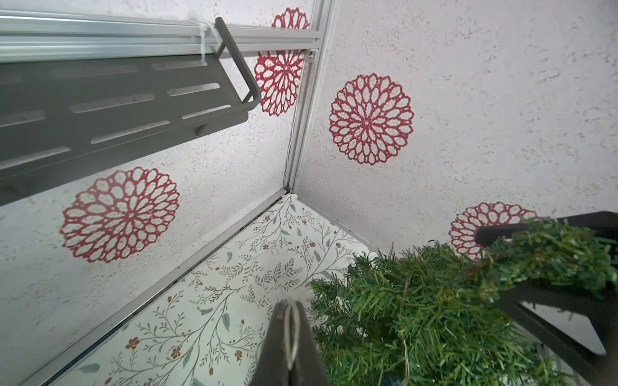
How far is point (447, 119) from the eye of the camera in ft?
1.44

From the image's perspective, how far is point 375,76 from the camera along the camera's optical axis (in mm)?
490

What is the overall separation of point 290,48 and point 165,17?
223 millimetres

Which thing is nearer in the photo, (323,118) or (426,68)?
(426,68)

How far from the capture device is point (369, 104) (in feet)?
1.71

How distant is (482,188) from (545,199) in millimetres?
88

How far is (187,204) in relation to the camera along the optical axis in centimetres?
42.2

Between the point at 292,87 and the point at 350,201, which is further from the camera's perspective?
the point at 350,201

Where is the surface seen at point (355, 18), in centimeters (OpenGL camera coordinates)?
(13.1, 34.5, -46.0)

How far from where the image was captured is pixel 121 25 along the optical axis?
0.21 m

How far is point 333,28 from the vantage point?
48.7cm

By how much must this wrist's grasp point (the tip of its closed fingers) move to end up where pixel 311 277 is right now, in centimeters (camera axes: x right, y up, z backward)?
(4.0, -13.9, -40.9)

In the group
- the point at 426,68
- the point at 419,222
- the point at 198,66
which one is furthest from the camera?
the point at 419,222

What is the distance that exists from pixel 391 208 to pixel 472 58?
1.157ft

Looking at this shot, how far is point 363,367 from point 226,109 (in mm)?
309

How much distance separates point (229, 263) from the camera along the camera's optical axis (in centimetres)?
50.0

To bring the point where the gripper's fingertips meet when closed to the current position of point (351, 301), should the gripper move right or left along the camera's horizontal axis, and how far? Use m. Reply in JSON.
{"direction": "right", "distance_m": 0.070}

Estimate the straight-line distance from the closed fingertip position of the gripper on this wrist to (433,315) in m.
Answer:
0.17

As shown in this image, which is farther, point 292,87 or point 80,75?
point 292,87

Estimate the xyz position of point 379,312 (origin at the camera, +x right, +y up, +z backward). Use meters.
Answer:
(0.095, -0.126, -0.240)

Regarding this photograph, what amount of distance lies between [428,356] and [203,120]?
1.013 feet

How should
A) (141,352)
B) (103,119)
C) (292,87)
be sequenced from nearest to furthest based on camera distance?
1. (103,119)
2. (141,352)
3. (292,87)

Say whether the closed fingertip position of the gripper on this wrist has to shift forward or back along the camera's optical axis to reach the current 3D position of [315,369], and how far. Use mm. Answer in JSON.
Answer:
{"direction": "back", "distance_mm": 35}

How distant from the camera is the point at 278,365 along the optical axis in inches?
2.45

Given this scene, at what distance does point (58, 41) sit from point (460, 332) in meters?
0.41

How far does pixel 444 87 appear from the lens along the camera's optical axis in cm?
42.1

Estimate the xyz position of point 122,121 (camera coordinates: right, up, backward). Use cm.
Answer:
(-15.7, 6.1, -19.9)
